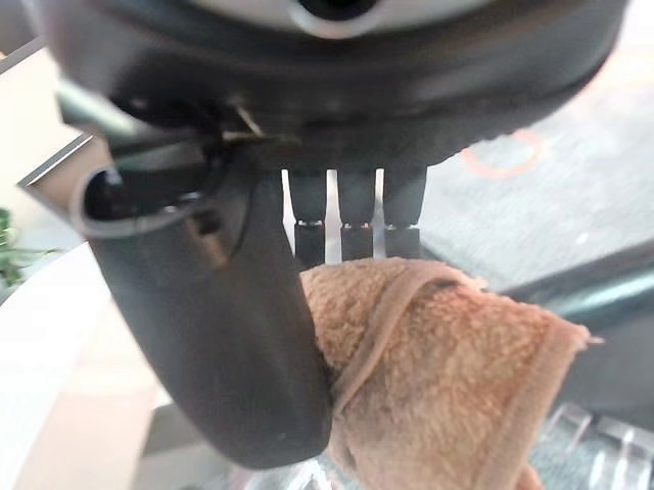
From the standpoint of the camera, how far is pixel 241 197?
0.172ft

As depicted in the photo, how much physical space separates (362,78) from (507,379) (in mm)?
66

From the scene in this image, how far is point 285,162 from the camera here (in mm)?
62

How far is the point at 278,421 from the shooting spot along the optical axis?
0.066m

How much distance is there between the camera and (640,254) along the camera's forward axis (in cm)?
12.1

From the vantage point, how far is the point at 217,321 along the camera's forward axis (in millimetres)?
54

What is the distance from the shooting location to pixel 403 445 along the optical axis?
2.77 inches

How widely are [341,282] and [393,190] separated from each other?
0.045 metres

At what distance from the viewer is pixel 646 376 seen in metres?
0.121

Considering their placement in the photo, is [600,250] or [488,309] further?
[600,250]

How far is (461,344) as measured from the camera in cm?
7.0

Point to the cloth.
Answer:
(450, 378)

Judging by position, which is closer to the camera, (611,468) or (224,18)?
(224,18)

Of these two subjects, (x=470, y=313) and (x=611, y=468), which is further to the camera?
(x=611, y=468)

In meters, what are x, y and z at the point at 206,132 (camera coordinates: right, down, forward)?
(-0.019, -0.020, 0.050)

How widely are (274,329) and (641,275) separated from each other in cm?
14.4

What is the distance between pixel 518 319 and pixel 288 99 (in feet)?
0.215

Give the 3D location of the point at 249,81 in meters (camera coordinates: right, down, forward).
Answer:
(-0.011, -0.026, 0.046)
